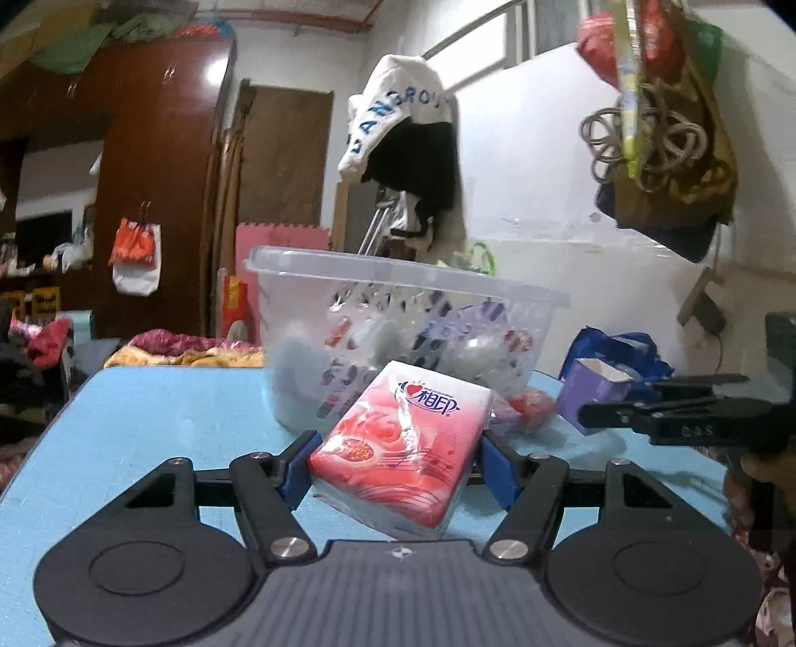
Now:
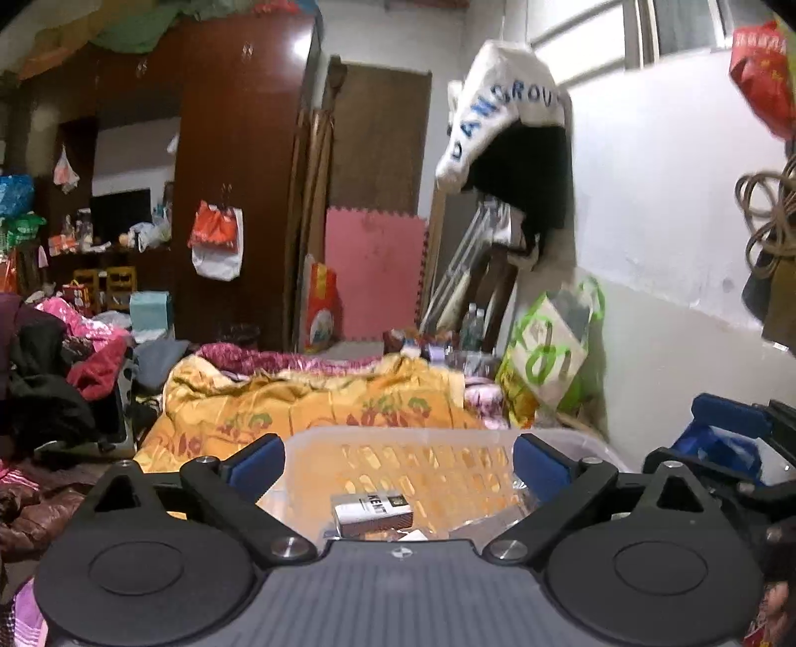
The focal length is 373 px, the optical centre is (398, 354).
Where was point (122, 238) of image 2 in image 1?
[46, 259]
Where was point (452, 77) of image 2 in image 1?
[353, 93]
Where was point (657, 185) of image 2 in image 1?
[530, 155]
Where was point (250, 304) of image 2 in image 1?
[169, 318]
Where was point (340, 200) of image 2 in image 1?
[248, 217]
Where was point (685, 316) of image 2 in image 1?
[564, 251]
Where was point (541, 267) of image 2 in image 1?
[435, 246]
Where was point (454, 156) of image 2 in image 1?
[354, 150]
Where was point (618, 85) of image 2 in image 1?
[498, 81]
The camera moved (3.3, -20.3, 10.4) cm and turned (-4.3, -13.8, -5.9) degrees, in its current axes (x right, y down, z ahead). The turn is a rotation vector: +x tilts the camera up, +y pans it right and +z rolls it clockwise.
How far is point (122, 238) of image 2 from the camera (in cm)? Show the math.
Match in image 1: (46, 259)
Lens distortion: too large to triangulate
Depth ≈ 194.0 cm
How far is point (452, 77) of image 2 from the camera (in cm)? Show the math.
Match in image 1: (353, 93)
Lens distortion: too large to triangulate
Depth ≈ 224.4 cm
